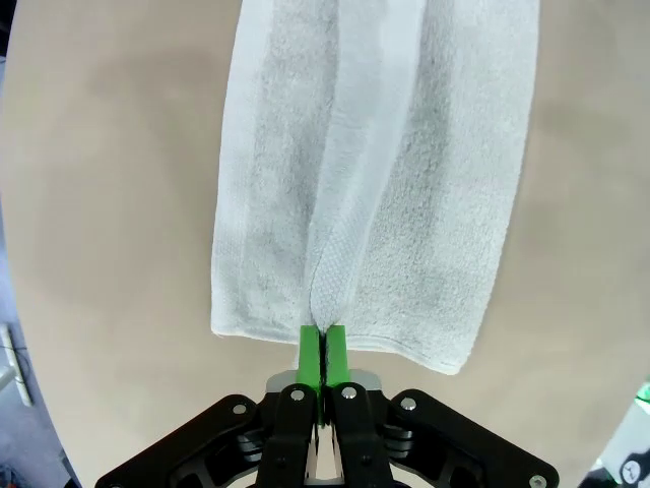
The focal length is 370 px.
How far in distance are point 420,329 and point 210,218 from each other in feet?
0.485

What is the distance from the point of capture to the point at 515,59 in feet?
0.577

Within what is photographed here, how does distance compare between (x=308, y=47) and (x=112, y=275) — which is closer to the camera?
(x=308, y=47)

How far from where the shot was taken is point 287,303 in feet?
0.732

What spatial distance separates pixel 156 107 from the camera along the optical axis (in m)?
0.187

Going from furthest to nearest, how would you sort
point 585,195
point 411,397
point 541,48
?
1. point 585,195
2. point 541,48
3. point 411,397

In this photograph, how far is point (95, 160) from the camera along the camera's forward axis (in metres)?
0.196

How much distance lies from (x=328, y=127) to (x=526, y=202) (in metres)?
0.129

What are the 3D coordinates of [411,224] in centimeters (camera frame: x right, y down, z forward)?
(5.0, -1.5, 20.6)

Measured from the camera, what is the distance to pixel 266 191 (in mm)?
202

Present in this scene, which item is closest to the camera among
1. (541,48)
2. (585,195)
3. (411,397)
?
(411,397)

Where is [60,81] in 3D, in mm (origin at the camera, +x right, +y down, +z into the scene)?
(-173, -110, 179)

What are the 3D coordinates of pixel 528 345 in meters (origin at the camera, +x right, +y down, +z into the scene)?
(0.149, 0.069, 0.235)

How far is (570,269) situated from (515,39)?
157mm

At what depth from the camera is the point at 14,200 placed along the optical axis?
203 mm

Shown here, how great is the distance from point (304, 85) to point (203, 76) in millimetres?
57

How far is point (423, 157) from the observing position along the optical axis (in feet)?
0.638

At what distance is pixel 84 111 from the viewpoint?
0.610 ft

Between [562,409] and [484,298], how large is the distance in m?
0.158

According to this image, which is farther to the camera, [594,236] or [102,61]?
[594,236]

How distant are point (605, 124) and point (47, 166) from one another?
379 millimetres

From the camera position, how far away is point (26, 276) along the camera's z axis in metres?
0.221
